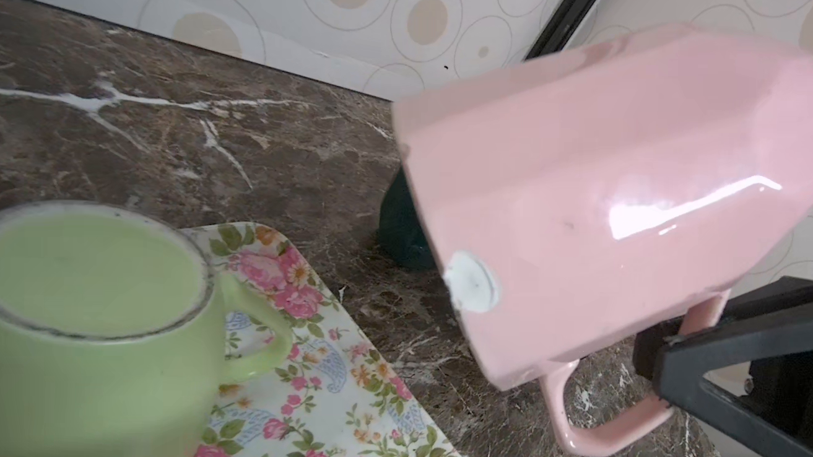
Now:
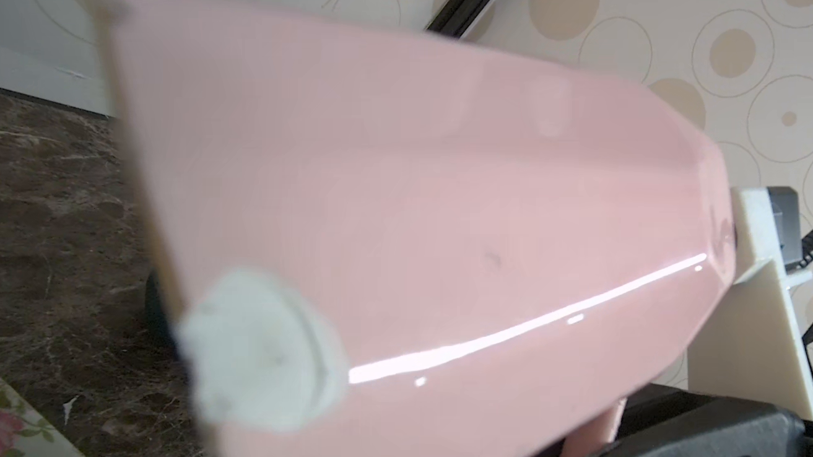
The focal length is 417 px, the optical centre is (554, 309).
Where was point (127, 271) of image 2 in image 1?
[364, 202]
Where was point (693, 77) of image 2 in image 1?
out of view
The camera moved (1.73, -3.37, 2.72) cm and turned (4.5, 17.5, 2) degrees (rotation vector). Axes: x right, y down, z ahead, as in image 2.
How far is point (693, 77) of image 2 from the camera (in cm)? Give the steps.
Match in image 1: out of view, so can't triangulate
Depth ≈ 57.7 cm
